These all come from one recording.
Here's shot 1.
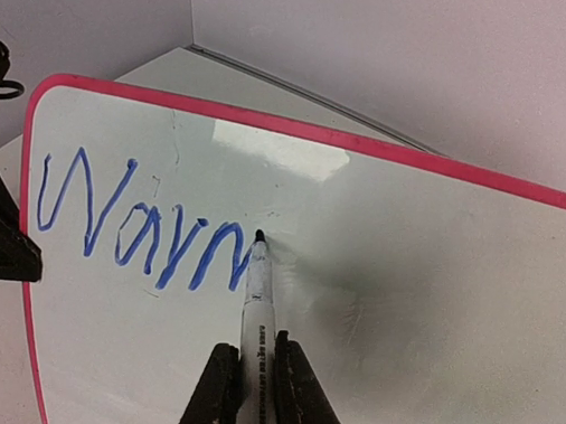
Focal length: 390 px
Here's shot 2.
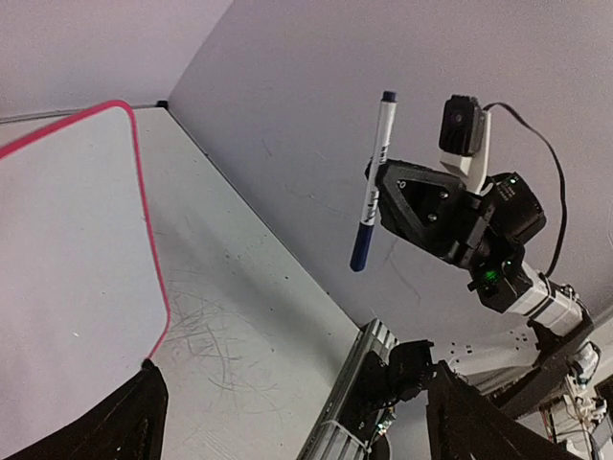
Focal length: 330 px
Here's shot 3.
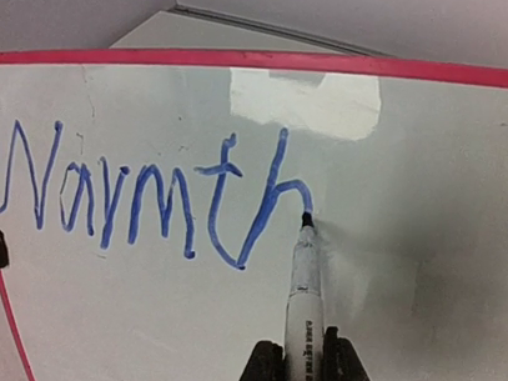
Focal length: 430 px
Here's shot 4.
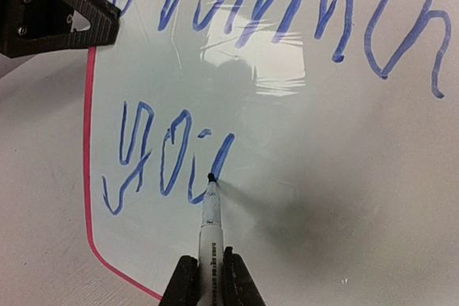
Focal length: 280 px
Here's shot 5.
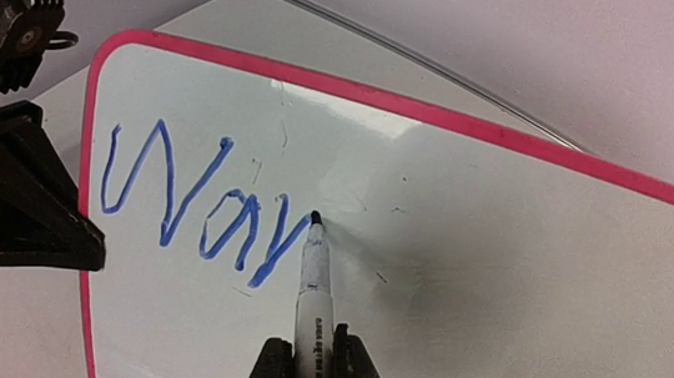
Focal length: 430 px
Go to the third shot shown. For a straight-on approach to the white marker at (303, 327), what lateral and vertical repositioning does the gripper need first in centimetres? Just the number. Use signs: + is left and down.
[0.1, -0.6]
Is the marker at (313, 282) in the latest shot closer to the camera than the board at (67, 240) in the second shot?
yep
